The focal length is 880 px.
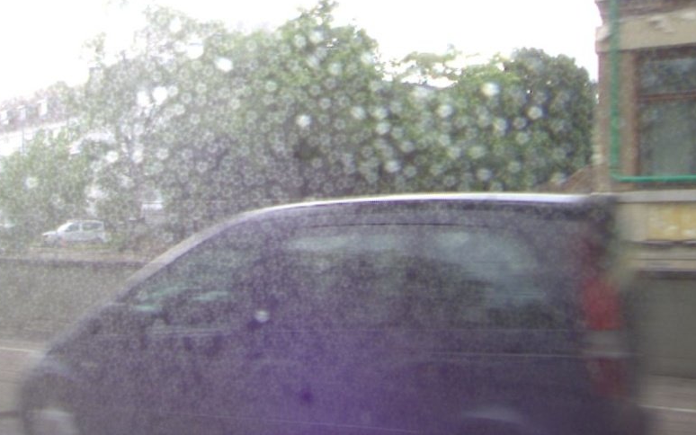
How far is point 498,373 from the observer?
458 centimetres

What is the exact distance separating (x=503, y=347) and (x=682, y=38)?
1433 centimetres

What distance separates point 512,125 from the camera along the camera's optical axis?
235 feet

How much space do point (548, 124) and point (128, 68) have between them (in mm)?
39965

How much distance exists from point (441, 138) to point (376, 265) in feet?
194

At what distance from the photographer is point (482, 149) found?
219ft

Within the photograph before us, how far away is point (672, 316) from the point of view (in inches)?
343

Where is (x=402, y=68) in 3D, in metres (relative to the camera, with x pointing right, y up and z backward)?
(4.05, 11.04, -69.60)

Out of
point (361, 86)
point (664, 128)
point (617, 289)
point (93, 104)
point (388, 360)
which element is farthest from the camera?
point (93, 104)

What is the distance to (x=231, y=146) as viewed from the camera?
4712 centimetres

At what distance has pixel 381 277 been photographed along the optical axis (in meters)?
6.42

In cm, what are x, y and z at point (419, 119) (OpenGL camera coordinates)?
(539, 738, -7065)

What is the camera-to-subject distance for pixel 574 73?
70.5 metres

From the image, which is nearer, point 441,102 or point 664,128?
point 664,128

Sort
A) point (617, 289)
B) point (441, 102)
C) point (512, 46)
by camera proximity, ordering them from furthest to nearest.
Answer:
point (512, 46) > point (441, 102) > point (617, 289)

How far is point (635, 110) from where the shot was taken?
17.7 meters

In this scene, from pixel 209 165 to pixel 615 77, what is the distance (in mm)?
34449

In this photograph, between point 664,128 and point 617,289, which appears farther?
point 664,128

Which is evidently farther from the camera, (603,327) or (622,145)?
(622,145)

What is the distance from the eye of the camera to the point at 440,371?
4674 mm

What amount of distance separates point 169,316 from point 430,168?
5966 cm

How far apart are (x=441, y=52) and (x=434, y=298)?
6391 cm

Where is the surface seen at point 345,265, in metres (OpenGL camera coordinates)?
(-0.03, -0.31, -5.96)
